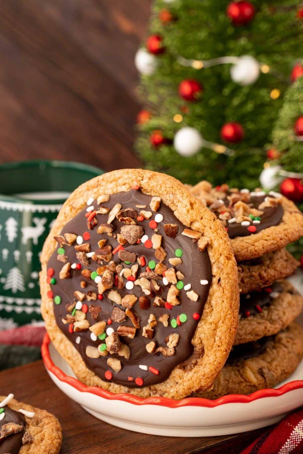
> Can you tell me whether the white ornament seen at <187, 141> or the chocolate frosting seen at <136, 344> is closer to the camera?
The chocolate frosting
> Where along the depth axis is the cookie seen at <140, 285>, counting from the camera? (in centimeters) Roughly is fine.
29 cm
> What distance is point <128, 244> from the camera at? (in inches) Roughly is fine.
12 in
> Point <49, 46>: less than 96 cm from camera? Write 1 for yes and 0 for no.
1
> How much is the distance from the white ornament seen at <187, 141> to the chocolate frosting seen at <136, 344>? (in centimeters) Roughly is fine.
22 cm
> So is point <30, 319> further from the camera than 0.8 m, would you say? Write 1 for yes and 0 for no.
0
